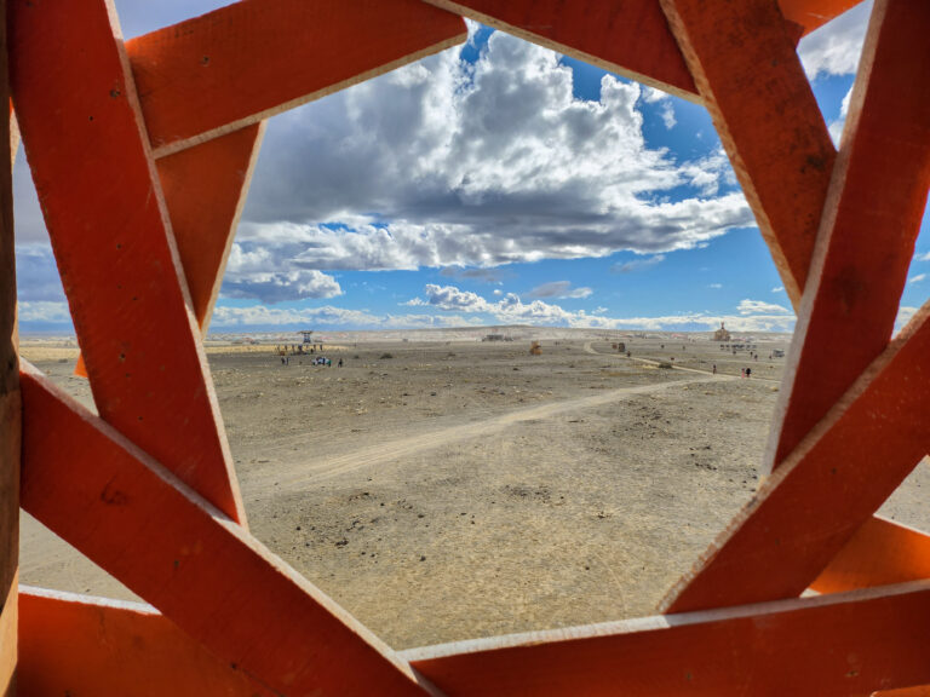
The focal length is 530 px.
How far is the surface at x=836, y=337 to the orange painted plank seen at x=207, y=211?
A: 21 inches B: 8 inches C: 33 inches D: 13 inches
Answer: C
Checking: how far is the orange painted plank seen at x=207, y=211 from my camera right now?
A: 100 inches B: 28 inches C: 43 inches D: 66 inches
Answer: B
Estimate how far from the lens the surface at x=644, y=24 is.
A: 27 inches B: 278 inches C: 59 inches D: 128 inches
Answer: A
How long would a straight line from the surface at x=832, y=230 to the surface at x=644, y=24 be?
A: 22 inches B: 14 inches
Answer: B
